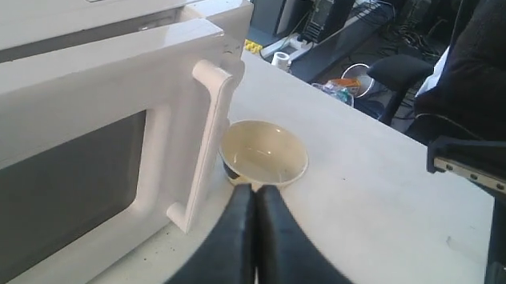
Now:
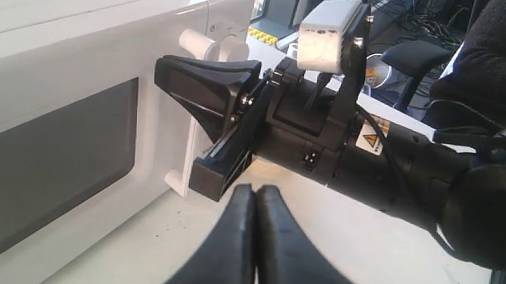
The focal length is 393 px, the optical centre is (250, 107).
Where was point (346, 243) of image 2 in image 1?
[339, 264]
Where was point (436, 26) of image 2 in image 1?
[416, 37]
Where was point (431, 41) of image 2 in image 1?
[413, 52]
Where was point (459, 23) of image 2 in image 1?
[437, 34]
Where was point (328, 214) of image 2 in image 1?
[321, 234]
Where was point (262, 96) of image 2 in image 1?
moved
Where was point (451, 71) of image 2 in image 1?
[437, 83]
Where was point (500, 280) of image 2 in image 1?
out of view
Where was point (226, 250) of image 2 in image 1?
on the gripper
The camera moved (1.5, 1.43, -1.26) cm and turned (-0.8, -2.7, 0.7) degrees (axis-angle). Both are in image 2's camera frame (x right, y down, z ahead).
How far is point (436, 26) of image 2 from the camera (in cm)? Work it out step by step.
Same point in image 1: (416, 37)
Lens distortion: small
Corrected for the turn = (416, 37) rotated by (0.8, 2.7, -0.7) degrees = (438, 28)
Parallax in x = 438 − 436 = 2 px, too small to triangulate
Estimated depth ≈ 385.8 cm
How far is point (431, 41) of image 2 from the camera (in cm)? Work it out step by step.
Same point in image 1: (413, 52)
Lens distortion: small
Corrected for the turn = (413, 52) rotated by (0.8, 2.7, -0.7) degrees = (435, 43)
Parallax in x = 435 − 431 = 4 px, too small to triangulate
Estimated depth ≈ 354.5 cm
